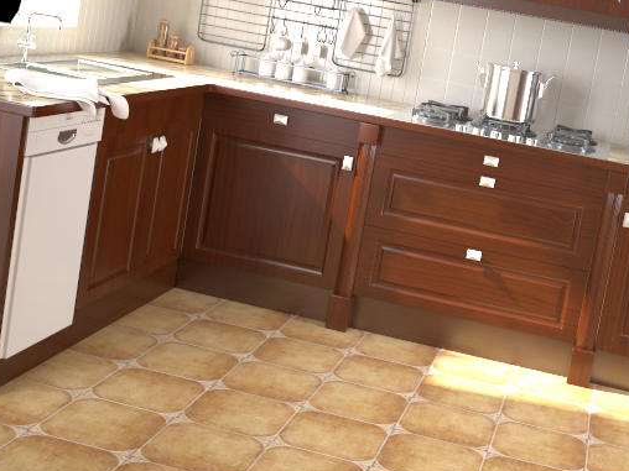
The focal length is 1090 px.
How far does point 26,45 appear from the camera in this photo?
3.75m

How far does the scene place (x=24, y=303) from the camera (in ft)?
10.4

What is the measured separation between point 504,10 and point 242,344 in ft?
4.93

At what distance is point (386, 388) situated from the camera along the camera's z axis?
3.60 meters

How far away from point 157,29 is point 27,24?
1.06m

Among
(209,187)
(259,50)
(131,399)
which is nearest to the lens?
(131,399)

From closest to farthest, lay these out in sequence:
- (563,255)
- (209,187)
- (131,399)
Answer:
(131,399)
(563,255)
(209,187)

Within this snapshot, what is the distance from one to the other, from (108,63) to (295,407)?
5.08 ft

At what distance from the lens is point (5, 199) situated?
2995 millimetres

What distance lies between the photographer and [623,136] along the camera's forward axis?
4273mm

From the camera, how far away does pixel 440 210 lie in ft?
13.0

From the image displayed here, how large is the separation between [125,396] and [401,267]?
1196mm

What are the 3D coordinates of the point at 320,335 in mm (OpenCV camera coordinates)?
(24, 357, 4019)

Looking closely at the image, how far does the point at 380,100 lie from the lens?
4.43 m

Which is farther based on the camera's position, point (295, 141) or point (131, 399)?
point (295, 141)

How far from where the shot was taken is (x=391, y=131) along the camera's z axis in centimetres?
395

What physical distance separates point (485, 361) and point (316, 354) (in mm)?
641

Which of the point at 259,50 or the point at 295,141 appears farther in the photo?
the point at 259,50

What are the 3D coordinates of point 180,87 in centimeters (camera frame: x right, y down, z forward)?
(-46, -51, 381)

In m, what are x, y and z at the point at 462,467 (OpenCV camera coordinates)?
(0.41, 0.64, 3.10)

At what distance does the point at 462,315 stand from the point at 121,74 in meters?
1.52

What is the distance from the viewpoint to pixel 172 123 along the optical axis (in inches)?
153

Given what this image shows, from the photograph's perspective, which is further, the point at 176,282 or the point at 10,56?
the point at 176,282
